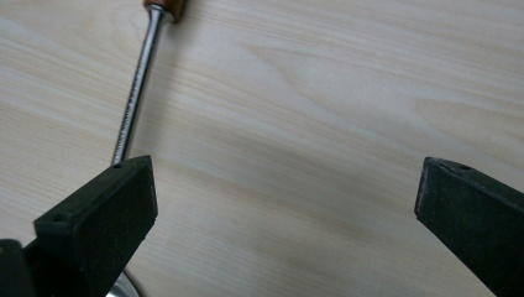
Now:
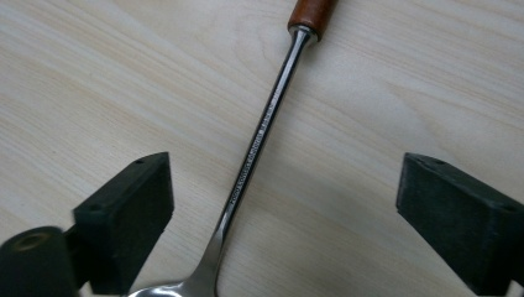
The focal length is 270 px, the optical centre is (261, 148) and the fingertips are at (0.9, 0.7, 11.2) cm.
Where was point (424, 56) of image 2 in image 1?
[275, 16]
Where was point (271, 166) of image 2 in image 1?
[153, 136]
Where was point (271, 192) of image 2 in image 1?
[158, 160]
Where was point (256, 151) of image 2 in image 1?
[129, 122]
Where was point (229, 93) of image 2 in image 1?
[111, 78]
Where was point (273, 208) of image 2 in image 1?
[163, 175]
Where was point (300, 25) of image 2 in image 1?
[152, 4]
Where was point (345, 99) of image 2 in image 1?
[213, 66]
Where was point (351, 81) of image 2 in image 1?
[216, 49]
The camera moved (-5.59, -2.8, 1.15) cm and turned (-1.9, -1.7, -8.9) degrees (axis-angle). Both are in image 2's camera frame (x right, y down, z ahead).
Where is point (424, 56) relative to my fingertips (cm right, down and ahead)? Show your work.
Same point in image 1: (275, 16)
Lens distortion: small
Without the rotation = (275, 16) rotated by (1.9, 1.7, 8.9) degrees = (305, 9)
Disparity in x = 305 - 424 = -119 px
Pixels from centre = 305 - 261 = 44 px
Depth = (focal length × move right - pixels from centre × move ahead) / disparity = (270 × (-5.59) - 44 × 1.15) / (-119) = (-1509.3 - 50.6) / (-119) = -1559.9 / (-119) = 13.1 cm
Right of the camera = (x - centre x) × depth / focal length = (424 - 261) × 13.1 / 270 = 7.9 cm
Down from the camera = (y - centre y) × depth / focal length = (56 - 148) × 13.1 / 270 = -4.5 cm
From the fingertips = (right, down, depth) - fingertips = (7.9, -4.5, 13.1) - (0.9, 0.7, 11.2) = (7.0, -5.2, 1.9) cm
If I closed now, would that point be between the fingertips? no
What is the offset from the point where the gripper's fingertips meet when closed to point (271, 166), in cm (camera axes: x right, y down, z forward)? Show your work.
Same point in image 1: (153, 136)
Lens distortion: small
Without the rotation = (153, 136) rotated by (1.9, 1.7, 8.9) degrees = (166, 111)
Disparity in x = 166 - 271 = -105 px
Pixels from centre = 166 - 261 = -95 px
Depth = (focal length × move right - pixels from centre × move ahead) / disparity = (270 × (-5.59) - (-95) × 1.15) / (-105) = (-1509.3 - (-109.25)) / (-105) = -1400.05 / (-105) = 13.3 cm
Right of the camera = (x - centre x) × depth / focal length = (271 - 261) × 13.3 / 270 = 0.5 cm
Down from the camera = (y - centre y) × depth / focal length = (166 - 148) × 13.3 / 270 = 0.9 cm
From the fingertips = (right, down, depth) - fingertips = (0.5, 0.9, 13.3) - (0.9, 0.7, 11.2) = (-0.4, 0.2, 2.1) cm
If I closed now, would that point be between the fingertips? no
